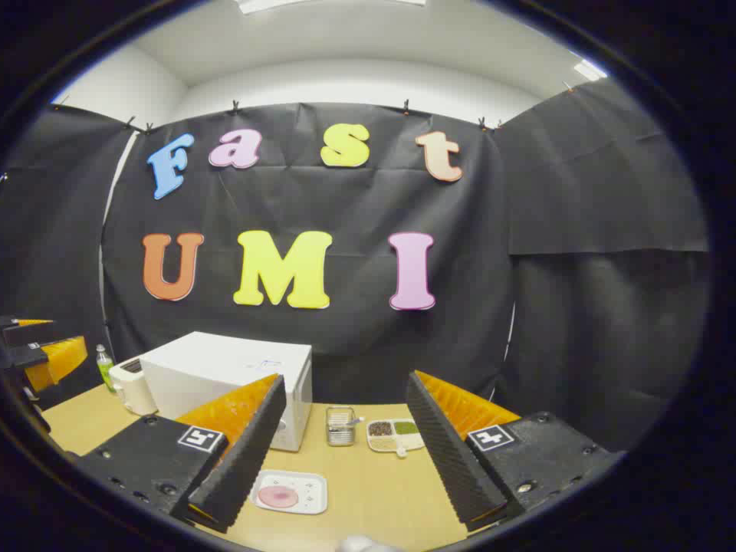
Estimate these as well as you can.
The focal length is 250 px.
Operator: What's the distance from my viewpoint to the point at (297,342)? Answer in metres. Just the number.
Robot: 0.850
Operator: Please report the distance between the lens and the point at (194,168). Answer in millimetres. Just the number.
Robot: 724
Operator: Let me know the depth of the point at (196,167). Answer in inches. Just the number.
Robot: 28.6
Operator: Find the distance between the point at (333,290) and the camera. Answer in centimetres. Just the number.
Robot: 87.4
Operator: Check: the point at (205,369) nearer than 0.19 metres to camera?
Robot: nope
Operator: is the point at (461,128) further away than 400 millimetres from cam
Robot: yep
